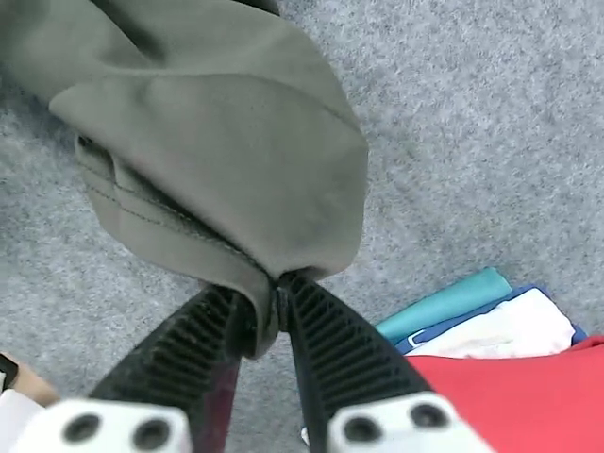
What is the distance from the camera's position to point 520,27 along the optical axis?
0.806ft

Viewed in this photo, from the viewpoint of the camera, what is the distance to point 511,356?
25.4 cm

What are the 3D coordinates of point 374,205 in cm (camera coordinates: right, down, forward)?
(4.8, -1.0, 26.5)

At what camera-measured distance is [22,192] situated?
0.765 feet

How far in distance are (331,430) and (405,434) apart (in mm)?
12

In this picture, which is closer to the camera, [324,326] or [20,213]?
[324,326]

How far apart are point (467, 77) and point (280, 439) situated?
273mm

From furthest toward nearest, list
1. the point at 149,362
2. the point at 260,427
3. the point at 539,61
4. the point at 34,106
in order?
1. the point at 260,427
2. the point at 539,61
3. the point at 34,106
4. the point at 149,362

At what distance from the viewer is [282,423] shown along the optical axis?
0.308 metres

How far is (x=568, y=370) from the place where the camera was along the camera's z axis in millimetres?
251

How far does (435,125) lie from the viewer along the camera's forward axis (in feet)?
0.840

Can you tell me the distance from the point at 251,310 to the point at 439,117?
183 mm

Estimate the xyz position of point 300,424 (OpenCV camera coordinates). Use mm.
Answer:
(3, 147, 311)

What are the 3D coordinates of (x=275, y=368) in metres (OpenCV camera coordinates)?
(-0.015, 0.100, 0.292)

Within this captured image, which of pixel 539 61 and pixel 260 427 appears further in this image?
pixel 260 427

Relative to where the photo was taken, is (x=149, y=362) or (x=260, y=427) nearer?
(x=149, y=362)

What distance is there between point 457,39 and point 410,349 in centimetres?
18.9

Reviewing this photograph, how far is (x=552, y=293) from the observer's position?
12.06 inches

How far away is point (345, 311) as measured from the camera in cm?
11.2

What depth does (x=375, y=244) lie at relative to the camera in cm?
27.4

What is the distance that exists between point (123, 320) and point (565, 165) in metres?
0.296

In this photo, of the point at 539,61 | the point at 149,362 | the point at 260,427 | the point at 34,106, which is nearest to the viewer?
the point at 149,362

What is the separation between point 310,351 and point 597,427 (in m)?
0.262
